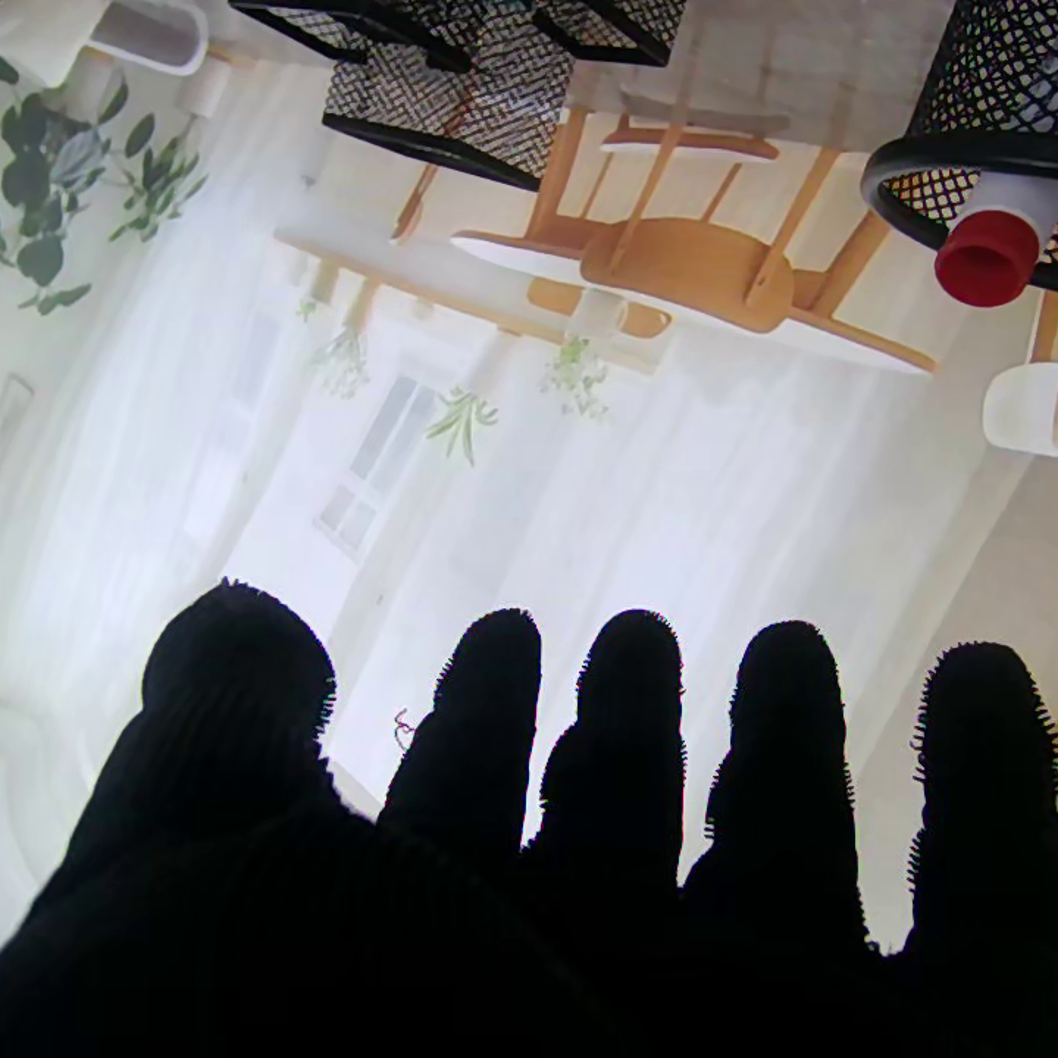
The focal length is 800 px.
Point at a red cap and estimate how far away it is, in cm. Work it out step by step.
Pixel: (992, 247)
Endpoints: (949, 235), (1028, 282)
Size in pixels = √((1028 - 949)² + (282 - 235)²) = 92 px
Real size ≈ 1.4 cm
Depth = focal length · real size / size in pixels = 800 · 1.4 / 92 = 12.2 cm
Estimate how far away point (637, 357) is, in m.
0.53
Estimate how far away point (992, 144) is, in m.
0.12
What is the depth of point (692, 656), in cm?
47.5
